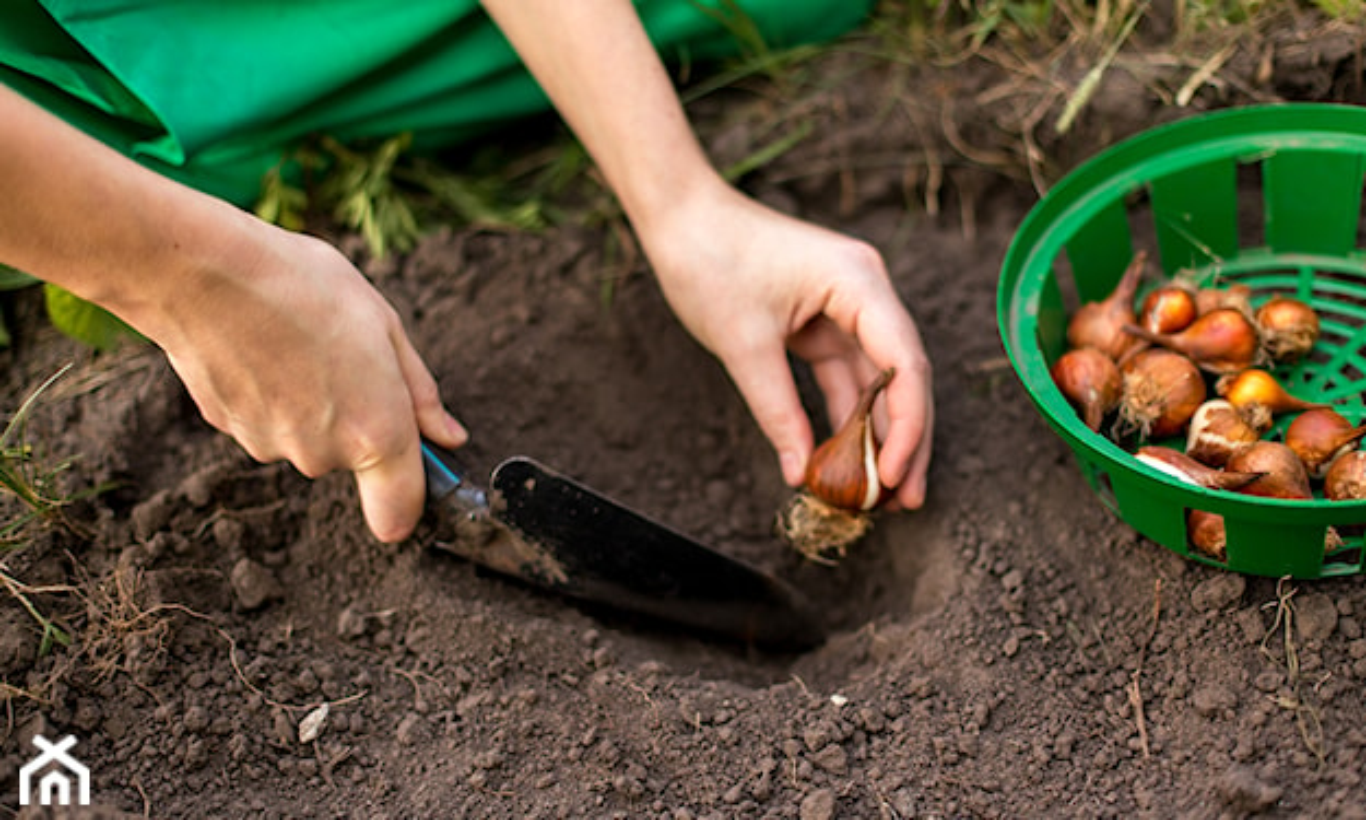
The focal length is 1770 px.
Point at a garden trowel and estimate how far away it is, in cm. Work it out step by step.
Position in the image: (610, 552)
Opposite edges: (427, 482), (820, 635)
Apparent size = √((820 - 427)² + (635 - 482)²) = 422 px
Real size ≈ 17.0 cm
Depth = focal length · real size / apparent size = 1770 · 17.0 / 422 = 71.3 cm
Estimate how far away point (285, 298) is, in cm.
59.7
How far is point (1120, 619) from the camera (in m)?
0.68
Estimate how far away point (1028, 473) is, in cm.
73.9
